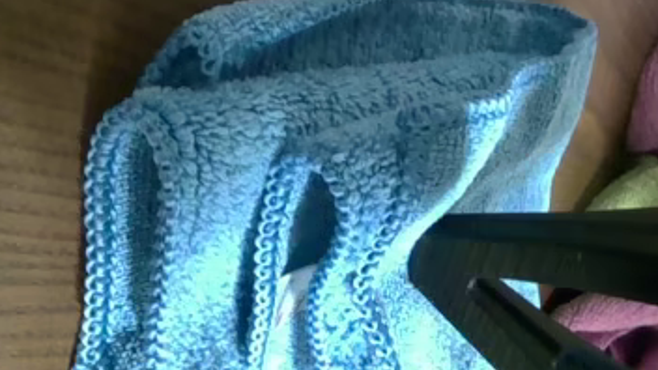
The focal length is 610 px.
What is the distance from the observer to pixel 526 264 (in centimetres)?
12.7

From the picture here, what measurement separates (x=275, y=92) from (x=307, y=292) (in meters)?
0.041

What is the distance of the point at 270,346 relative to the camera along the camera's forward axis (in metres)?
0.124

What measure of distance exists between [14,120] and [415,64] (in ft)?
0.284

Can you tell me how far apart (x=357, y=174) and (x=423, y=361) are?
61mm

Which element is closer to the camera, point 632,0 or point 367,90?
point 367,90

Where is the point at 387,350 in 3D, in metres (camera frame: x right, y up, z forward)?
(0.012, -0.035, 0.134)

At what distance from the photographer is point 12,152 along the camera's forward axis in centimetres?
9.5

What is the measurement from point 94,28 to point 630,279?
10.5cm

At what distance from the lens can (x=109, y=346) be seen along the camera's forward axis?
0.114 meters

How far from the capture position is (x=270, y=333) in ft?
0.398

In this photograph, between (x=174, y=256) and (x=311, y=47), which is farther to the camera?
(x=311, y=47)

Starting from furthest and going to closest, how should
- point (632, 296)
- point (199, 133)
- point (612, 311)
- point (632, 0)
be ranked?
1. point (612, 311)
2. point (632, 0)
3. point (632, 296)
4. point (199, 133)

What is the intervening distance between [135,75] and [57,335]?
54 millimetres

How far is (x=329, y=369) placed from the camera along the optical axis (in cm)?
13.1

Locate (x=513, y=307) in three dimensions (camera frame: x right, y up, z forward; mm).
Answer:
(37, -25, 129)

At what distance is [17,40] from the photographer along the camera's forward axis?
0.291ft

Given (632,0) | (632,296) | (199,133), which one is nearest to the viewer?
(199,133)

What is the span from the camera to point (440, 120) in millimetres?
123

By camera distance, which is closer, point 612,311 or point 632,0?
point 632,0

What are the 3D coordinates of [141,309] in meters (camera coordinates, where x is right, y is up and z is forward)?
(-0.035, -0.023, 0.110)

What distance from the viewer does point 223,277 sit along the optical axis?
109 millimetres
